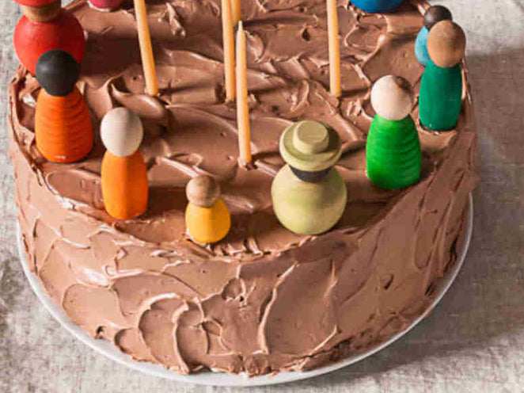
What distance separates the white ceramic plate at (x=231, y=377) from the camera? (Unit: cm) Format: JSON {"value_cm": 99.4}
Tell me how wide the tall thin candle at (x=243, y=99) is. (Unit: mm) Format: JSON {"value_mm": 5}
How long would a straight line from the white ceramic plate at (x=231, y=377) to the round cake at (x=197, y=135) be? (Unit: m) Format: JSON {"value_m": 0.126}
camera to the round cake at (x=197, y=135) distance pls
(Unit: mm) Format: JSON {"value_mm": 1001}
